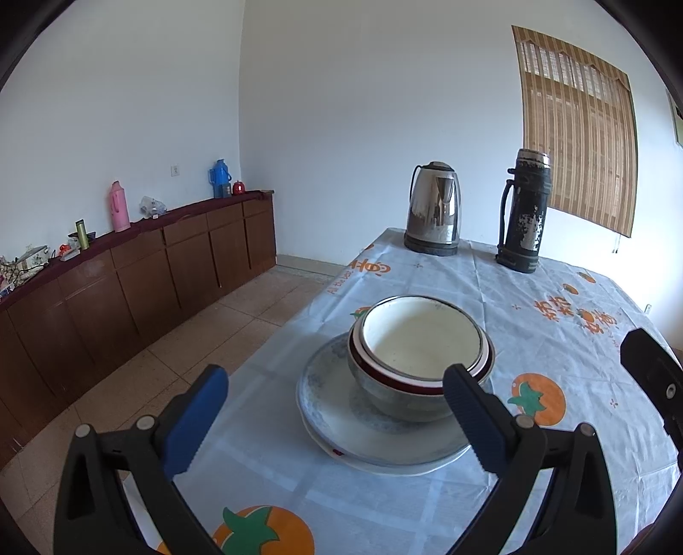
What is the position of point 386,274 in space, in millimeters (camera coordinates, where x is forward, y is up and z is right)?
(544, 38, 112)

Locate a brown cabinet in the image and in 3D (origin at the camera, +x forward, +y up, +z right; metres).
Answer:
(140,273), at (1.353, 0.124, -1.257)

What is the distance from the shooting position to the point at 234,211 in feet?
6.579

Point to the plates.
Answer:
(341, 431)

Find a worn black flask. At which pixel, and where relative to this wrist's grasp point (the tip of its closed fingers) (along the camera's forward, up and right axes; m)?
(522, 211), offset (0.392, 0.242, 0.489)

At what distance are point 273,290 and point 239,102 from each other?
2031mm

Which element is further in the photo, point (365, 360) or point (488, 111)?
point (488, 111)

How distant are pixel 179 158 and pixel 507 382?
2512 mm

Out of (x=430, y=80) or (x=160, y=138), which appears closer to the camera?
(x=430, y=80)

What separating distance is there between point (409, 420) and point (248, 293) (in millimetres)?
2139

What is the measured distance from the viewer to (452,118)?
142.7 centimetres

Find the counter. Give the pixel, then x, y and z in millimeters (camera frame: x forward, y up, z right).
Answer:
(555, 341), at (316, -84, 374)

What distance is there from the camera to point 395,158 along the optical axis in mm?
1766

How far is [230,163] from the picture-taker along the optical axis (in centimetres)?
229.0

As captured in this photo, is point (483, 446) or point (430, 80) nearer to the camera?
point (483, 446)

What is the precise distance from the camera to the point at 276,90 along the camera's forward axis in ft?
6.125

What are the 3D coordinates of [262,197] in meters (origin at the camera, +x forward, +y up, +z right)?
(2.264, 0.885, -0.669)

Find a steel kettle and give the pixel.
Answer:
(435, 208)

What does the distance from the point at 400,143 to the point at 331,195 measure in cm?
75.0

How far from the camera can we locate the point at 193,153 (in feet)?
6.132

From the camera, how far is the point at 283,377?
0.287m

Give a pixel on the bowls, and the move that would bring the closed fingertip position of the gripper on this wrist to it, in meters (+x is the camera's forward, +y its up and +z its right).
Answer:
(421, 341), offset (0.112, -0.014, 0.086)

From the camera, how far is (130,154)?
1.329 meters
